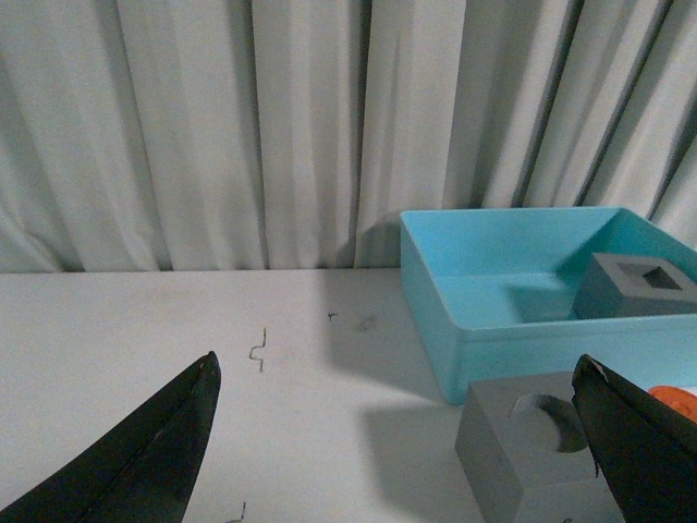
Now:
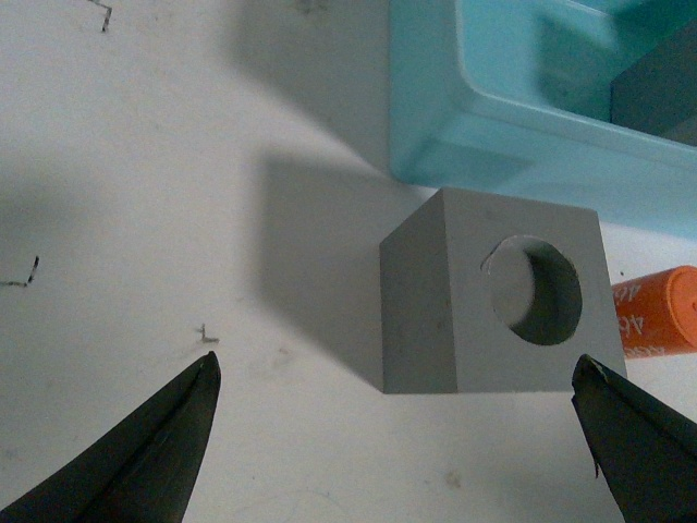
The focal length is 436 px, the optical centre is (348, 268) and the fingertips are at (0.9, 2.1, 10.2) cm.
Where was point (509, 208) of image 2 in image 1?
[513, 382]
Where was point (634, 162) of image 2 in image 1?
[601, 338]
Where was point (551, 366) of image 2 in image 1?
[581, 462]
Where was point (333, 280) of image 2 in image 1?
[431, 478]
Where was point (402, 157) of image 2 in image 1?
[447, 386]
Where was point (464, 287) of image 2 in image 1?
[503, 430]
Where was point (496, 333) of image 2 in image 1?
[536, 451]
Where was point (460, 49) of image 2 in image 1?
[449, 314]
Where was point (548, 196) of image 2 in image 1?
[540, 372]
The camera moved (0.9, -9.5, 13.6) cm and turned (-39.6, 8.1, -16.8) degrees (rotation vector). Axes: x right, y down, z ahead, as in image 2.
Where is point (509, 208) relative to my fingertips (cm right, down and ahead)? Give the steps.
Same point in image 1: (513, 382)
Lens distortion: small
Corrected for the turn = (513, 382) rotated by (39.6, -8.1, 16.8) degrees = (455, 107)
Shift in y = 107 − 208 = -101 px
Pixels from centre = 107 − 268 = -161 px
Depth = (focal length × move down − pixels from centre × move ahead) ÷ shift = (436 × (-9.5) − (-161) × 13.6) ÷ (-101) = (-4142 − (-2189.6)) ÷ (-101) = -1952.4 ÷ (-101) = 19.3 cm
Right of the camera = (x − centre x) × depth ÷ focal length = (509 − 348) × 19.3 ÷ 436 = 7.1 cm
Down from the camera = (y − centre y) × depth ÷ focal length = (208 − 268) × 19.3 ÷ 436 = -2.7 cm
From the fingertips = (right, down, depth) − fingertips = (7.1, -2.7, 19.3) − (0.9, 2.1, 10.2) = (6.2, -4.8, 9.1) cm
Would closing now pinch that exact spot? no
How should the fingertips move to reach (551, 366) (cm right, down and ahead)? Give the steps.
Same point in image 1: (581, 462)
Lens distortion: small
Corrected for the turn = (581, 462) rotated by (39.6, -8.1, 16.8) degrees = (475, 191)
Shift in y = 191 − 366 = -175 px
Pixels from centre = 191 − 268 = -77 px
Depth = (focal length × move down − pixels from centre × move ahead) ÷ shift = (436 × (-9.5) − (-77) × 13.6) ÷ (-175) = (-4142 − (-1047.2)) ÷ (-175) = -3094.8 ÷ (-175) = 17.7 cm
Right of the camera = (x − centre x) × depth ÷ focal length = (551 − 348) × 17.7 ÷ 436 = 8.2 cm
Down from the camera = (y − centre y) × depth ÷ focal length = (366 − 268) × 17.7 ÷ 436 = 4.0 cm
From the fingertips = (right, down, depth) − fingertips = (8.2, 4.0, 17.7) − (0.9, 2.1, 10.2) = (7.3, 1.9, 7.5) cm
Would closing now pinch that exact spot? no
